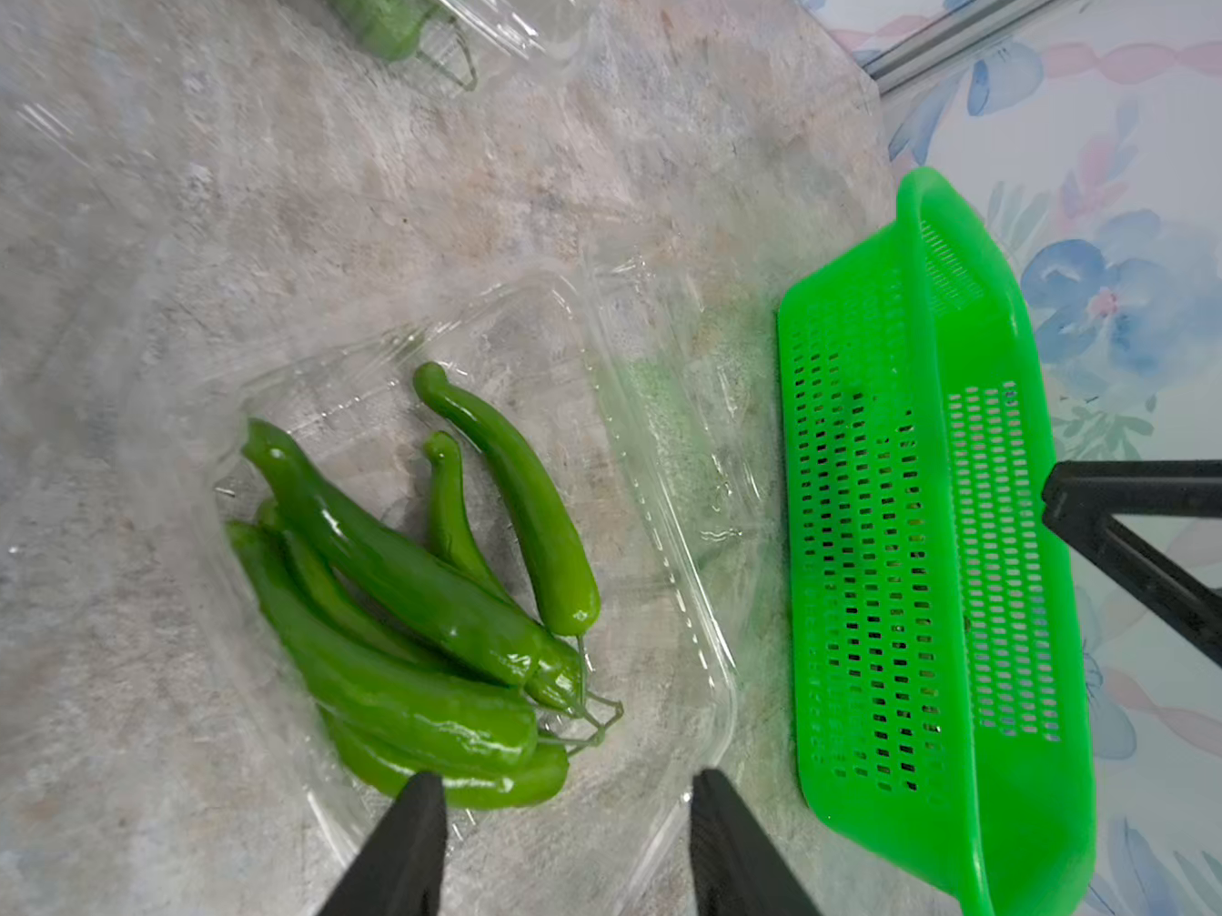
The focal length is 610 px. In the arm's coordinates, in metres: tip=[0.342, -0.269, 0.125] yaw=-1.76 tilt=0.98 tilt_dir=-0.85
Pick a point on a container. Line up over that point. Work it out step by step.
Container: pixel (543, 870)
Where the gripper would land: (345, 720)
Offset right in the picture ~ 0.090 m
Offset up in the picture ~ -0.059 m
Picture right, in the arm's axes = (cos(yaw), sin(yaw)) = (cos(-1.76), sin(-1.76)) = (-0.188, -0.982)
Picture up, in the arm's axes = (-sin(yaw), cos(yaw)) = (0.982, -0.188)
Move = offset right * picture right + offset up * picture up = 0.090 * (-0.188, -0.982) + (-0.059) * (0.982, -0.188) = (-0.075, -0.077) m
Target = tip + move = (0.342, -0.269) + (-0.075, -0.077) = (0.267, -0.346) m
Length of the move = sqrt((-0.075)**2 + (-0.077)**2) = 0.107 m
Lined up before the move (within 0.02 m)? 0.107 >= 0.02, so no
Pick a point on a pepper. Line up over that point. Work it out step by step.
Pepper: pixel (568, 597)
Where the gripper would land: (345, 720)
Offset right in the picture ~ 0.074 m
Offset up in the picture ~ 0.029 m
Picture right, in the arm's axes = (cos(yaw), sin(yaw)) = (cos(-1.76), sin(-1.76)) = (-0.188, -0.982)
Picture up, in the arm's axes = (-sin(yaw), cos(yaw)) = (0.982, -0.188)
Move = offset right * picture right + offset up * picture up = 0.074 * (-0.188, -0.982) + 0.029 * (0.982, -0.188) = (0.015, -0.078) m
Target = tip + move = (0.342, -0.269) + (0.015, -0.078) = (0.357, -0.347) m
Length of the move = sqrt(0.015**2 + (-0.078)**2) = 0.079 m
Lined up before the move (within 0.02 m)? 0.079 >= 0.02, so no
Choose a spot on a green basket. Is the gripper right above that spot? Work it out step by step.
Green basket: pixel (944, 756)
Where the gripper would land: (345, 720)
Offset right in the picture ~ 0.242 m
Offset up in the picture ~ -0.032 m
Picture right, in the arm's axes = (cos(yaw), sin(yaw)) = (cos(-1.76), sin(-1.76)) = (-0.188, -0.982)
Picture up, in the arm's axes = (-sin(yaw), cos(yaw)) = (0.982, -0.188)
Move = offset right * picture right + offset up * picture up = 0.242 * (-0.188, -0.982) + (-0.032) * (0.982, -0.188) = (-0.077, -0.232) m
Target = tip + move = (0.342, -0.269) + (-0.077, -0.232) = (0.265, -0.501) m
Length of the move = sqrt((-0.077)**2 + (-0.232)**2) = 0.244 m
Lined up (within 0.02 m)? 0.244 >= 0.02, so no
